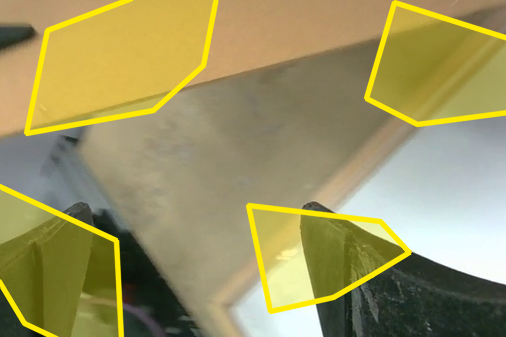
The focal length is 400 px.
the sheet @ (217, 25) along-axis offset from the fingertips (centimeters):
14
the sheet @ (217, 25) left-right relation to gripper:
right
